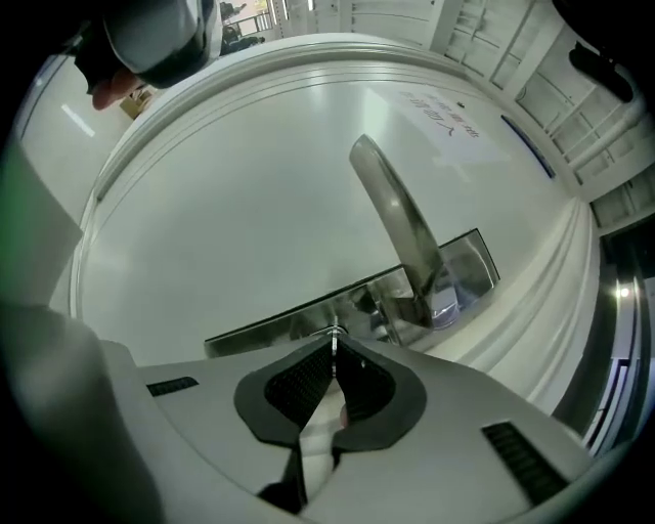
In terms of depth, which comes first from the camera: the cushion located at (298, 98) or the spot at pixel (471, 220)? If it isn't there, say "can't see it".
can't see it

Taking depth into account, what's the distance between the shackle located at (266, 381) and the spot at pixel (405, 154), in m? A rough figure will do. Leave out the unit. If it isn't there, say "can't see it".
can't see it

Estimate the distance that separates the spot at pixel (310, 203) and the lock plate located at (298, 319). (Unit: m) A rough figure will do. Leave out the unit. If it isn't there, say "can't see it".
0.12

Could you estimate how far the spot at pixel (264, 212) is from the camera, in m? A rough figure will do. Leave out the unit.
0.16

